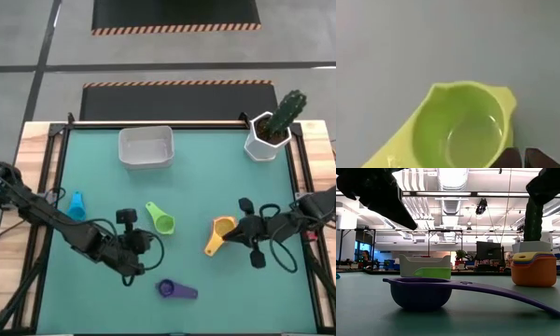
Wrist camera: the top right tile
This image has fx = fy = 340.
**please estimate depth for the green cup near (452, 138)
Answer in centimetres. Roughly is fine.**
The camera is 23 centimetres from the green cup near (452, 138).

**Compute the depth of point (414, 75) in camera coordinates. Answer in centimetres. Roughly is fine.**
About 28 centimetres from the camera.

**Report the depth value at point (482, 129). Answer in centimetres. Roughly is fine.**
That's 23 centimetres.

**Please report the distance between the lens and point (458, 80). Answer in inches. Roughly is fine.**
I'd say 10 inches.

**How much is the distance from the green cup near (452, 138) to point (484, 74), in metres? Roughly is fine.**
roughly 0.06 metres

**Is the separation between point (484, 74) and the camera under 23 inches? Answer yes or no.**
yes

